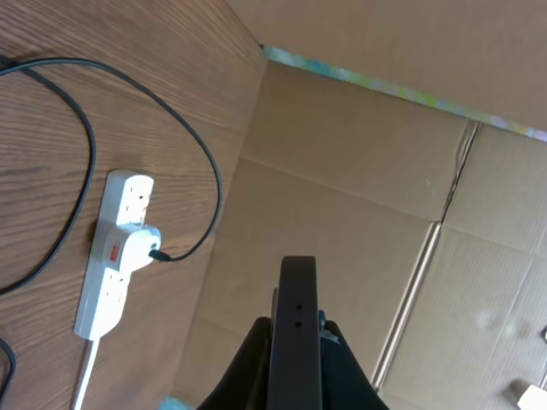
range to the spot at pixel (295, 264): 10 cm
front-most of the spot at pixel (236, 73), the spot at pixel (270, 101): The spot at pixel (236, 73)
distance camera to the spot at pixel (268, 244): 80 cm
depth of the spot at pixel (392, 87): 71 cm
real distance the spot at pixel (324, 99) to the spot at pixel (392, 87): 14 cm
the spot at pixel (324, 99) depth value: 75 cm
